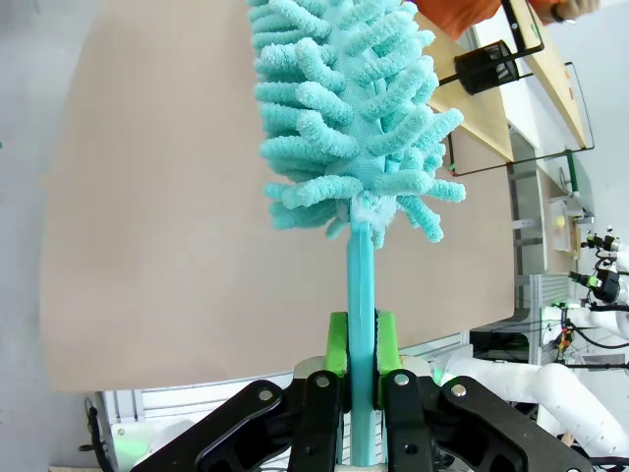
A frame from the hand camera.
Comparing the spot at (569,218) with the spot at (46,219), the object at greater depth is the spot at (569,218).
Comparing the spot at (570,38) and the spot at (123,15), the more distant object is the spot at (570,38).
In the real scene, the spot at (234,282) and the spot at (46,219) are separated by 24.4 cm, point to point.
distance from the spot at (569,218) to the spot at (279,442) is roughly 252.2 cm
